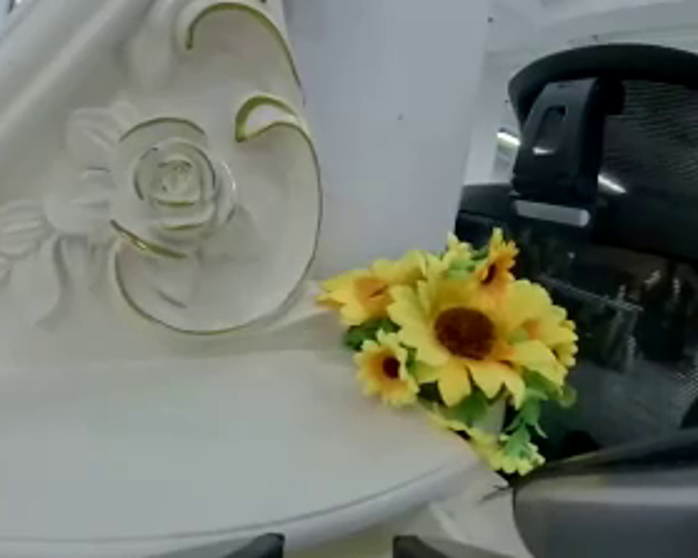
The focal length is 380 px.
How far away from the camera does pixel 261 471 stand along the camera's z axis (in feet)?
0.415

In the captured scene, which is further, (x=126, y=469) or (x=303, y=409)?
(x=303, y=409)

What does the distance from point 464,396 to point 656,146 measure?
1.020 feet

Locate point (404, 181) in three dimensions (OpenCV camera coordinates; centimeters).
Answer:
(4.3, -7.7, 29.8)

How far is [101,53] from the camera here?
152 millimetres

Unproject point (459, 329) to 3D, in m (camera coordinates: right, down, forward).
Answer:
(0.060, 0.026, 0.202)

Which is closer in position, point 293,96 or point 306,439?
point 306,439

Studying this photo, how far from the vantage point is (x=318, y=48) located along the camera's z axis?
245 mm

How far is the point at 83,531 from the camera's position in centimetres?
8.2

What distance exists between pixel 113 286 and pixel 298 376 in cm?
11.3

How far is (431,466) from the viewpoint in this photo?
14.5 cm

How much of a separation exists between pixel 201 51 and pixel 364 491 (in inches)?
8.56

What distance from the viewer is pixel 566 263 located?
356 mm

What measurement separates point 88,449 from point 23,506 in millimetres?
36

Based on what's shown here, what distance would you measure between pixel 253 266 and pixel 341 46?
16.6cm

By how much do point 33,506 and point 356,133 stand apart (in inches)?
10.90

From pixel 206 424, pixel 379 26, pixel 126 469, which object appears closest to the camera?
pixel 126 469

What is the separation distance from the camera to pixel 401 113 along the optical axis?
28.7 centimetres

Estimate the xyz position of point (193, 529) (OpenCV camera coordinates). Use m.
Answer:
(-0.048, 0.075, 0.094)

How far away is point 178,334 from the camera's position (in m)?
0.203

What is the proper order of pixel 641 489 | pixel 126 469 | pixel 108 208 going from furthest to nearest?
1. pixel 108 208
2. pixel 126 469
3. pixel 641 489

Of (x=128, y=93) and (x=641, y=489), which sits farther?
(x=128, y=93)

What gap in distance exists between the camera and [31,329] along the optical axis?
0.165 metres
